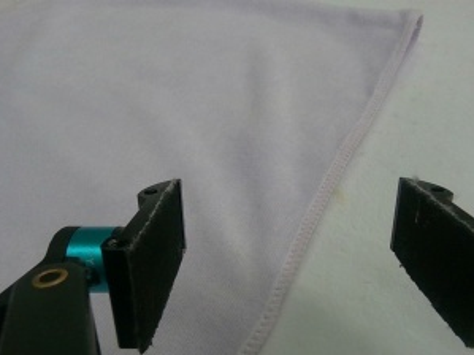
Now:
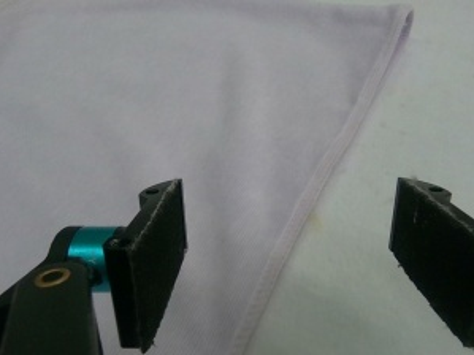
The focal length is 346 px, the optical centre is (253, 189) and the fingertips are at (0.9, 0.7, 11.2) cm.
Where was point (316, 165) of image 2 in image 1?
[339, 146]
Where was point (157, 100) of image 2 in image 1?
[187, 86]
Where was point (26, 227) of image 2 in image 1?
[70, 193]
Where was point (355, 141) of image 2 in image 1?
[373, 128]
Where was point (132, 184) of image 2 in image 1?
[168, 158]
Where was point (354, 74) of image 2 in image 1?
[370, 69]
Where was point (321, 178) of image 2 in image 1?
[344, 157]
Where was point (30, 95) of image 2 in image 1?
[63, 78]
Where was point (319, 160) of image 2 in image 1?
[341, 142]
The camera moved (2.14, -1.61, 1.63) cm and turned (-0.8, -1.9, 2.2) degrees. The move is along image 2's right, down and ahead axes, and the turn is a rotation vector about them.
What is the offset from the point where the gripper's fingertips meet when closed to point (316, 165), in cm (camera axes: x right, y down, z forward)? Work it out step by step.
In image 1: (339, 146)
Lens distortion: small
Corrected for the turn = (339, 146) rotated by (0.8, 1.9, -2.2) degrees = (350, 137)
Parallax in x = 350 - 316 = 34 px
Pixels from centre = 350 - 253 = 97 px
Depth = (focal length × move right - pixels from centre × move ahead) / parallax = (346 × 2.14 - 97 × 1.63) / 34 = (740.44 - 158.11) / 34 = 582.33 / 34 = 17.1 cm
Right of the camera = (x - centre x) × depth / focal length = (316 - 253) × 17.1 / 346 = 3.1 cm
Down from the camera = (y - centre y) × depth / focal length = (165 - 189) × 17.1 / 346 = -1.2 cm
From the fingertips = (right, down, depth) - fingertips = (3.1, -1.2, 17.1) - (0.9, 0.7, 11.2) = (2.2, -1.9, 5.9) cm
Between the fingers? no
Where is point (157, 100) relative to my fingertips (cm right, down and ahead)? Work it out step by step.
In image 1: (187, 86)
Lens distortion: small
Corrected for the turn = (187, 86) rotated by (0.8, 1.9, -2.2) degrees = (195, 84)
Parallax in x = 195 - 157 = 38 px
Pixels from centre = 195 - 253 = -58 px
Depth = (focal length × move right - pixels from centre × move ahead) / parallax = (346 × 2.14 - (-58) × 1.63) / 38 = (740.44 - (-94.54)) / 38 = 834.98 / 38 = 22.0 cm
Right of the camera = (x - centre x) × depth / focal length = (157 - 253) × 22.0 / 346 = -6.1 cm
Down from the camera = (y - centre y) × depth / focal length = (100 - 189) × 22.0 / 346 = -5.7 cm
From the fingertips = (right, down, depth) - fingertips = (-6.1, -5.7, 22.0) - (0.9, 0.7, 11.2) = (-7.0, -6.4, 10.8) cm
Between the fingers? no
